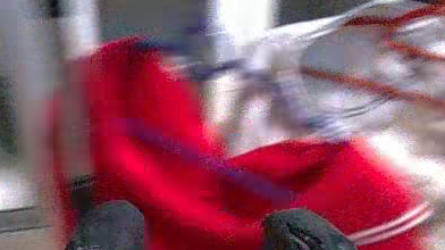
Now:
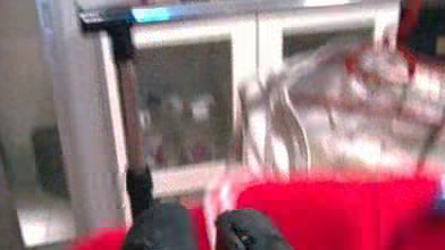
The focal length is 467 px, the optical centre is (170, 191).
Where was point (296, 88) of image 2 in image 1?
[307, 60]
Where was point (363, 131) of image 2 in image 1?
[388, 121]
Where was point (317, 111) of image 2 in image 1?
[330, 92]
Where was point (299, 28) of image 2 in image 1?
out of view
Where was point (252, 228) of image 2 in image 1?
on the gripper
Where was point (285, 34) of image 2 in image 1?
out of view
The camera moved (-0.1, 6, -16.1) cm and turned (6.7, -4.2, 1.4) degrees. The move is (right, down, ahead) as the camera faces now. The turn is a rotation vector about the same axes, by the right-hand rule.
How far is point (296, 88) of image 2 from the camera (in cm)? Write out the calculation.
Match in image 1: (307, 60)
Lens distortion: small
Corrected for the turn = (307, 60) rotated by (-6.7, 4.2, -1.4) degrees = (338, 111)
Disparity in x = 338 − 296 = 42 px
Pixels from centre = 338 − 170 = 168 px
Depth = (focal length × move right − pixels from centre × move ahead) ÷ disparity = (467 × (-0.1) − 168 × (-16.1)) ÷ 42 = (-46.7 − (-2704.8)) ÷ 42 = 2658.1 ÷ 42 = 63.3 cm
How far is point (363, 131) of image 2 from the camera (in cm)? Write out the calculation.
Match in image 1: (388, 121)
Lens distortion: small
Corrected for the turn = (388, 121) rotated by (-6.7, 4.2, -1.4) degrees = (427, 169)
Disparity in x = 427 − 363 = 64 px
Pixels from centre = 427 − 170 = 257 px
Depth = (focal length × move right − pixels from centre × move ahead) ÷ disparity = (467 × (-0.1) − 257 × (-16.1)) ÷ 64 = (-46.7 − (-4137.7)) ÷ 64 = 4091 ÷ 64 = 63.9 cm
